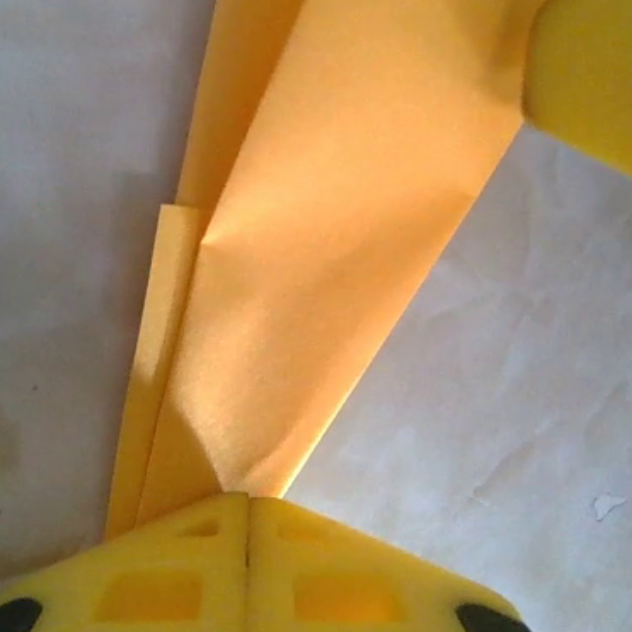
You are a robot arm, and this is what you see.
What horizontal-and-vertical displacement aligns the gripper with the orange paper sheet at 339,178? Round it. Right: 0 inches, up: 2 inches.
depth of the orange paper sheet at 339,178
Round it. About 3 inches.
